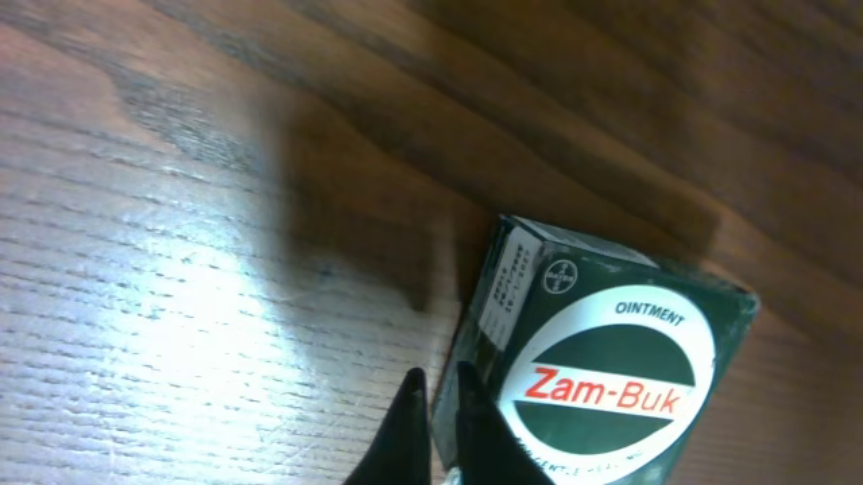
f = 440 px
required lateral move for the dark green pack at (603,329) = right
